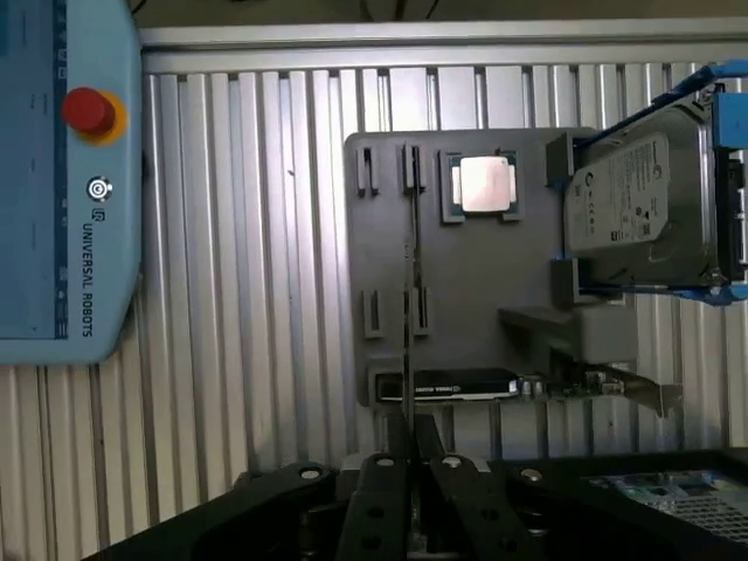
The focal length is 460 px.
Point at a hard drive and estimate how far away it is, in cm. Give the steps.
Position in the image: (637, 193)
Endpoints: (654, 111), (654, 289)
Size in pixels = 289 - 111 = 178 px
Actual size ≈ 10.1 cm
Distance from the camera = focal length * actual size / size in pixels = 460 * 10.1 / 178 = 26.1 cm
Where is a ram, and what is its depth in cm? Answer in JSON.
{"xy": [409, 281], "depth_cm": 36.3}
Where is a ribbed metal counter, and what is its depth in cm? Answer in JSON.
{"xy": [269, 292], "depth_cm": 36.7}
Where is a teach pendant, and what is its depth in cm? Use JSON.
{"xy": [59, 175], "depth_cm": 31.9}
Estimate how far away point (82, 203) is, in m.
0.319
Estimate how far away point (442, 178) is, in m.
0.355
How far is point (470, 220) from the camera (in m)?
0.366
